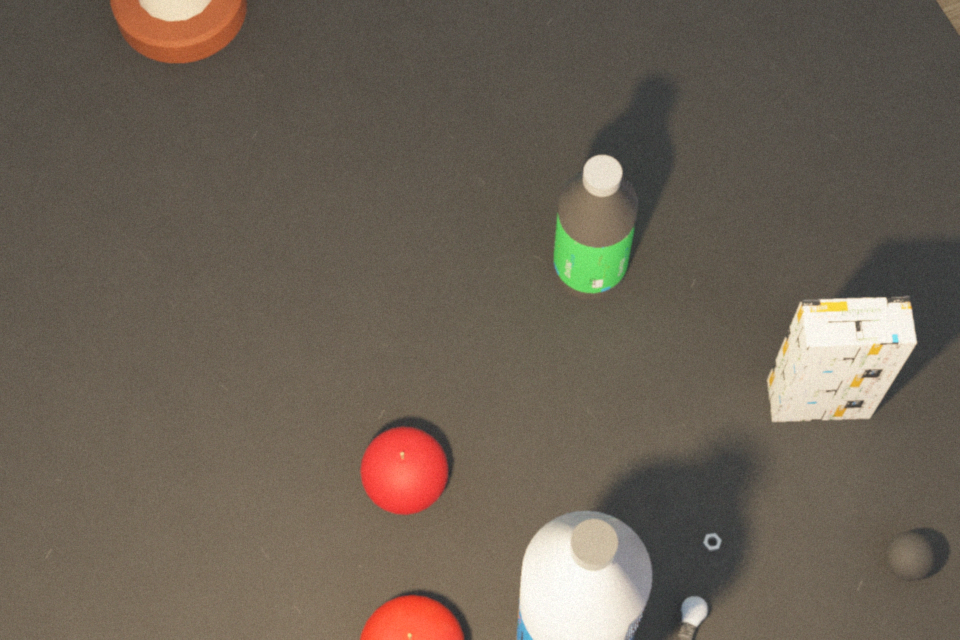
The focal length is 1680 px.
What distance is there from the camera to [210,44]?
61.11 inches

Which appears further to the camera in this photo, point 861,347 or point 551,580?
point 861,347

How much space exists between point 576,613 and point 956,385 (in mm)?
498

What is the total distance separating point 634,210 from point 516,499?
0.850 feet

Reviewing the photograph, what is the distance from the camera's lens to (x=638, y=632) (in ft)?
4.45

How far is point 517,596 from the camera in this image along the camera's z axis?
53.89 inches

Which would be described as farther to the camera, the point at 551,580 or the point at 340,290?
the point at 340,290

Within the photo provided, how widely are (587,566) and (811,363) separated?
0.33 meters

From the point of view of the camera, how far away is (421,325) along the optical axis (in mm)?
1463

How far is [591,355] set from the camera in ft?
4.76

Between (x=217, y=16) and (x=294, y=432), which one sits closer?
(x=294, y=432)

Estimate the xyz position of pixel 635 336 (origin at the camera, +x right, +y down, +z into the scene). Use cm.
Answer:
(13.5, 1.4, 145.9)

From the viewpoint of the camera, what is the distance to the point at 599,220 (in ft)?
4.43

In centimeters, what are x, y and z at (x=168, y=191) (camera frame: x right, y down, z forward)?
(-28.0, -11.6, 151.5)

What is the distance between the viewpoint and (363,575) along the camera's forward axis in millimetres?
1376

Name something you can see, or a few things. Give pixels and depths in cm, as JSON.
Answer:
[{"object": "bulb", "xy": [692, 616], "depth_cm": 134.4}, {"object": "bottle", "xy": [594, 230], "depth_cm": 135.6}]

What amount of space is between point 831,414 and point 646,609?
0.23m

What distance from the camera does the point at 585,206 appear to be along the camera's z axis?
4.417 feet
